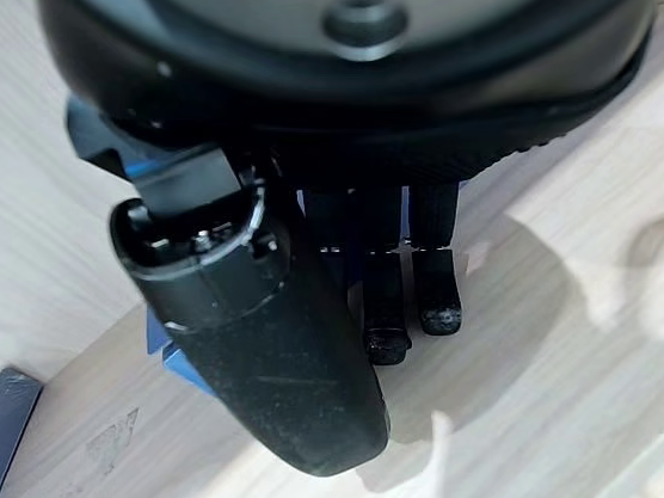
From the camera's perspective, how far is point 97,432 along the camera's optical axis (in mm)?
226

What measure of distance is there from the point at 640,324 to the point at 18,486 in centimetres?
35.3

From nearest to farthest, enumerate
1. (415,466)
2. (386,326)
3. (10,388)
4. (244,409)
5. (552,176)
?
(244,409) → (415,466) → (386,326) → (552,176) → (10,388)

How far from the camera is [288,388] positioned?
6.5 centimetres

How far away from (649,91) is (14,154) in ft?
1.376

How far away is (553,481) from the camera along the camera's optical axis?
0.256ft

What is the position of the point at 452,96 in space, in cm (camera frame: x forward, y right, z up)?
(5.0, 1.6, 2.0)

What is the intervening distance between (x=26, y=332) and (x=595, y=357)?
448 mm

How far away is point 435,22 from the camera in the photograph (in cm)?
4.5

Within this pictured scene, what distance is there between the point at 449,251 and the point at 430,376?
0.047m

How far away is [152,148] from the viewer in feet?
0.180

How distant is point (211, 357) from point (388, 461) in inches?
2.77

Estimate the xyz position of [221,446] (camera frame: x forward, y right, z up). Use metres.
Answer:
(0.148, -0.046, -0.081)

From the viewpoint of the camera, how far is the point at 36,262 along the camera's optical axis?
13.36 inches

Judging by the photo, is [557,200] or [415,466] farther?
[557,200]

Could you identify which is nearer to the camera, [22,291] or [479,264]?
[479,264]

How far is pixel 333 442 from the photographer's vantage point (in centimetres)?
7.3

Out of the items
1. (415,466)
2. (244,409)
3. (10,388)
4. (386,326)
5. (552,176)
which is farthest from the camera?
(10,388)

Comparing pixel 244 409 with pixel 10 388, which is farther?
pixel 10 388

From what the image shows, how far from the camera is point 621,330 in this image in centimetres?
9.1

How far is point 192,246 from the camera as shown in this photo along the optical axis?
54 mm

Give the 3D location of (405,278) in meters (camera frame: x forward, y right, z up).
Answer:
(0.153, 0.031, -0.013)

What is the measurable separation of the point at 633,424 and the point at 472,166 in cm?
6.9
